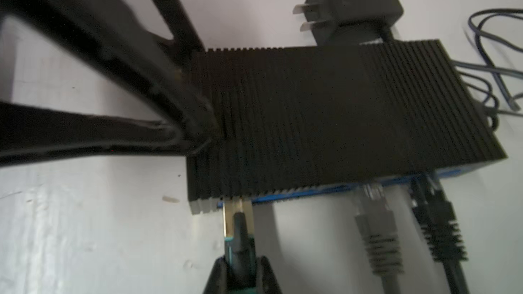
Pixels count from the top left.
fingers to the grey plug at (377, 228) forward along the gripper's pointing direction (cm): 1.0
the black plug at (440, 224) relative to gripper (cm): right 9.2; up 0.2; forward 1.8
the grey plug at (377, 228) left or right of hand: right
